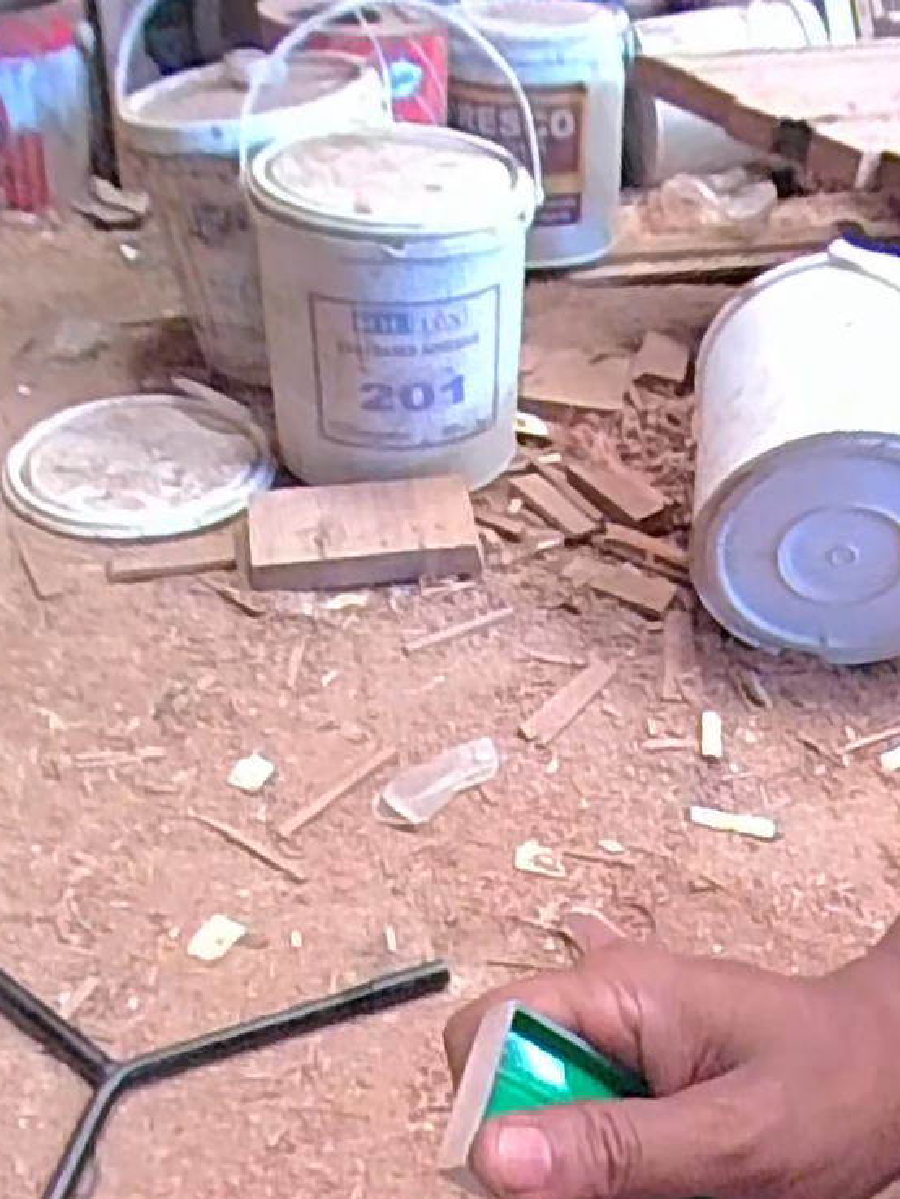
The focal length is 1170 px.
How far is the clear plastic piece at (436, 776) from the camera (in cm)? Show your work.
Edge pixels: (375, 815), (499, 756)
Physical size: about 7.3 cm
Apparent size = sqrt((499 - 375)^2 + (815 - 756)^2) = 137 px
Depth = focal length * physical size / apparent size = 1170 * 7.3 / 137 = 62.3 cm
